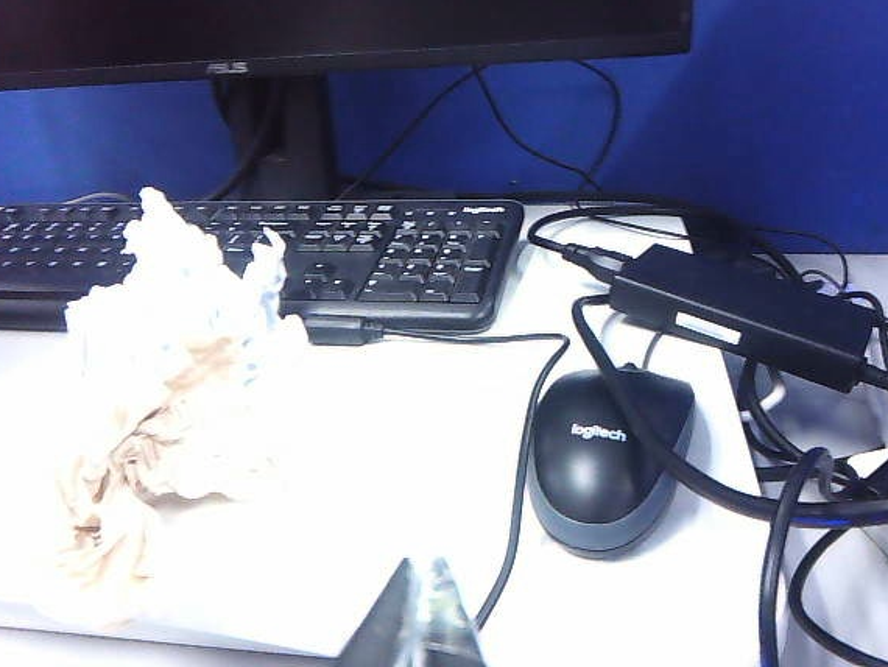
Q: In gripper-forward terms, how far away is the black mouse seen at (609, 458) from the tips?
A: Around 11.9 cm.
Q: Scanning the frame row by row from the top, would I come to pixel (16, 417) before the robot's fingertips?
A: Yes.
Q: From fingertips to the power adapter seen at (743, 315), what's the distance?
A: Around 30.1 cm.
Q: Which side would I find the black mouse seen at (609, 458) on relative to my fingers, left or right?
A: Right.
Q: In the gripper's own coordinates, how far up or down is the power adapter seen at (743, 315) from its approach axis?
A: Down 11.8 cm.
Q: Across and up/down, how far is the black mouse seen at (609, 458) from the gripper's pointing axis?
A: Right 4.9 cm / down 9.7 cm.
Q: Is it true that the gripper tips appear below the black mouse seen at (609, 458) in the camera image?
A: Yes.
